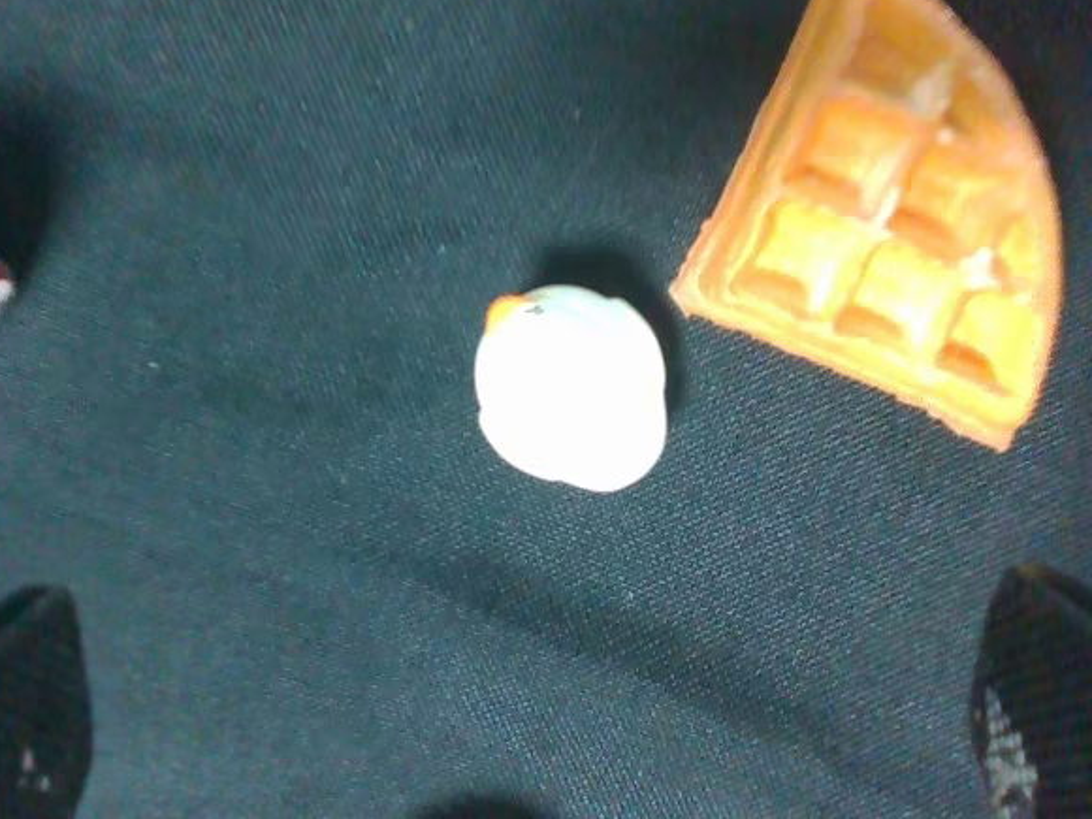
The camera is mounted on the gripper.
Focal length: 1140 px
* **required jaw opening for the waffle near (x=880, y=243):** 2.9 inches.
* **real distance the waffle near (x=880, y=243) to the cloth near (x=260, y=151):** 5.7 inches.
